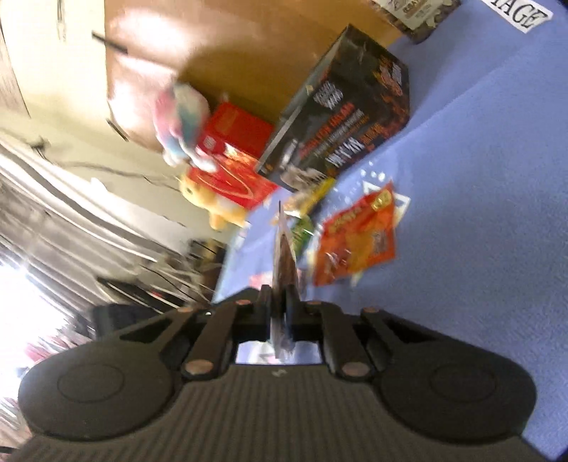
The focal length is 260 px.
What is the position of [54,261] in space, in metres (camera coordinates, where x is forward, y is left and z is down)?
(1.719, 1.976, 0.289)

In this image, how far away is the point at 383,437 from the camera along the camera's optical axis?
1.28 inches

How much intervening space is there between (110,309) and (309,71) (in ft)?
1.55

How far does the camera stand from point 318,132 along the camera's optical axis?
0.809 feet

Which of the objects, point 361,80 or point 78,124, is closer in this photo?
point 361,80

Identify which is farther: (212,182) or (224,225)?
(224,225)

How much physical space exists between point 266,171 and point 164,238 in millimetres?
891

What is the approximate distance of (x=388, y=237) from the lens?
0.17m

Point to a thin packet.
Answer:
(284, 256)

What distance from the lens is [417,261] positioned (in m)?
0.14

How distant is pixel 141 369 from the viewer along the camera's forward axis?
49 millimetres

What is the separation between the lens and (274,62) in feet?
1.37

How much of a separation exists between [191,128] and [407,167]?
0.42m

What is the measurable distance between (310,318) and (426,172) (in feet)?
0.42

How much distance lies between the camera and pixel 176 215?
0.88 m

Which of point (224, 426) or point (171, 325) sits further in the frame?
point (171, 325)

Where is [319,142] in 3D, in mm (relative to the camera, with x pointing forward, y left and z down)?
(259, -44, -88)

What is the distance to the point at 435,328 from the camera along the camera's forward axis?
108 millimetres
